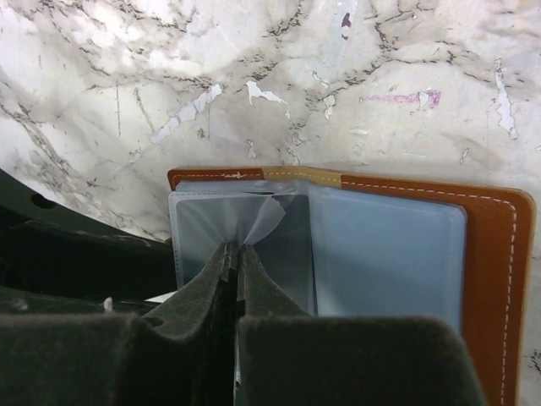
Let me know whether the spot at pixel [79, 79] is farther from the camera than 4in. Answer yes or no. yes
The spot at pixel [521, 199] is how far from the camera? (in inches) The depth is 4.2in.
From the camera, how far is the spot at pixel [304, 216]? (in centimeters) It's roughly 15.1cm from the lens.
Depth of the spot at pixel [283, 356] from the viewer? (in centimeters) Roughly 3.1cm from the viewpoint.
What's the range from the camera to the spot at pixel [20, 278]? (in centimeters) About 14.8cm from the camera.
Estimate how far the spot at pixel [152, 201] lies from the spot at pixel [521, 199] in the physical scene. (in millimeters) Close to 182mm.
